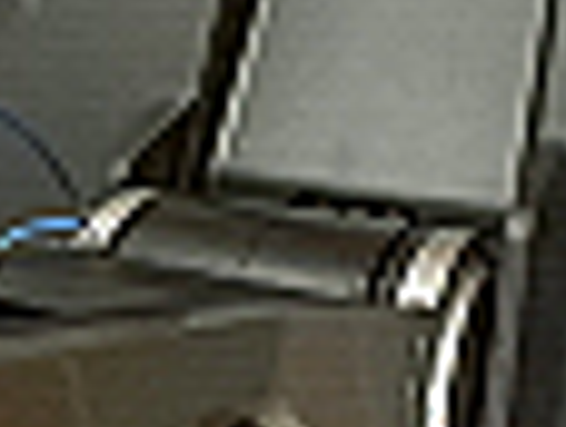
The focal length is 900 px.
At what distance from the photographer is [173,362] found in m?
0.222

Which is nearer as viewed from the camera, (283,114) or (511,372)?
(511,372)

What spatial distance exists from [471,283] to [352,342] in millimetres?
67

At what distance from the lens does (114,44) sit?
534mm

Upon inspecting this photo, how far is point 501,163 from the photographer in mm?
443

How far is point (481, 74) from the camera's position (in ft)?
1.515

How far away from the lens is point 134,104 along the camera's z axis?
0.520 m

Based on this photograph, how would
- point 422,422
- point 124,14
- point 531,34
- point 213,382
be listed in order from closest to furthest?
point 213,382 < point 422,422 < point 531,34 < point 124,14

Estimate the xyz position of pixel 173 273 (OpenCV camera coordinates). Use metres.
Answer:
(-0.040, 0.022, 0.358)

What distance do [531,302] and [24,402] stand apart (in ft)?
0.878

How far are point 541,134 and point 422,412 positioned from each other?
152mm

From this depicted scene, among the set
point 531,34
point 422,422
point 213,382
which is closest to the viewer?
point 213,382

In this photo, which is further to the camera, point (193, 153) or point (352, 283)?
point (193, 153)

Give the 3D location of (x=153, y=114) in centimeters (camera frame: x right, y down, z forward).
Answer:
(-7.0, -5.6, 51.2)

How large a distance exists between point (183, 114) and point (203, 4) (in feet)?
0.208

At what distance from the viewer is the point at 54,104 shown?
0.546m

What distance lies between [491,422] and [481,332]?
42mm

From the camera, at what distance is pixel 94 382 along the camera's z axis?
7.67 inches

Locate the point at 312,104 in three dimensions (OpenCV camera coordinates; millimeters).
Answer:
(17, -61, 501)

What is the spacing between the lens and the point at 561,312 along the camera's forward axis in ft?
1.288

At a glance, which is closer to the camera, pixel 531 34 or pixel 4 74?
pixel 531 34

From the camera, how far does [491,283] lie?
36.1 cm

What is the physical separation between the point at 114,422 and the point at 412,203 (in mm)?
280
